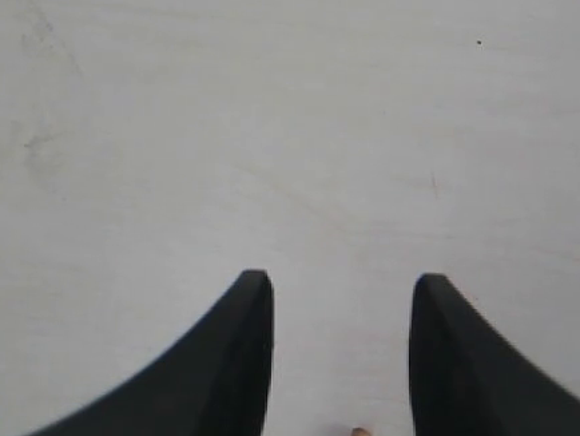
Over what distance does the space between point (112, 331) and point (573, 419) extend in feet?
0.733

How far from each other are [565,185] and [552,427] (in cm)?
21.4

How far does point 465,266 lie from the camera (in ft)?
0.855

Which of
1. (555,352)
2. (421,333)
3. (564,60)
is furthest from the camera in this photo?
(564,60)

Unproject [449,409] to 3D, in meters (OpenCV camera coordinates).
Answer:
(0.021, 0.025, 0.090)

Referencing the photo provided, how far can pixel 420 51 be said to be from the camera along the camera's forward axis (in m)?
0.288

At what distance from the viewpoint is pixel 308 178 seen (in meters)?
0.278

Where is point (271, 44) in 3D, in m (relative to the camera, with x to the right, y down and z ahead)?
(-0.008, -0.079, 0.298)

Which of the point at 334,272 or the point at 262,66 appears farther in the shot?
the point at 262,66

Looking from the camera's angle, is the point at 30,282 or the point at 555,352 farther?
the point at 30,282

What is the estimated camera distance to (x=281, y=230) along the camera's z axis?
0.274 meters

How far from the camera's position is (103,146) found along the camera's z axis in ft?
0.964

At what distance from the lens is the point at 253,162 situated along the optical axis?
28.3 cm

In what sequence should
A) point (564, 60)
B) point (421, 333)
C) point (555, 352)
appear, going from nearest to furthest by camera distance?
point (421, 333), point (555, 352), point (564, 60)

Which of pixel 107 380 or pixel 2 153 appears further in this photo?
pixel 2 153

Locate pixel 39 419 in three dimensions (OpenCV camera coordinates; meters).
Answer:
(-0.094, 0.075, 0.266)

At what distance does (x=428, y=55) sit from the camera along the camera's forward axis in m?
0.287

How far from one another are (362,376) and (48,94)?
18.7 centimetres

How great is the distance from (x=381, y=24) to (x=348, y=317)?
0.133 m

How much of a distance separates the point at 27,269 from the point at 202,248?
2.87 inches

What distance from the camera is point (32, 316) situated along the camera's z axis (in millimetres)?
277

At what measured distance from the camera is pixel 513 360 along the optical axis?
8.8cm

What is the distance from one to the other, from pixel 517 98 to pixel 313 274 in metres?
0.116
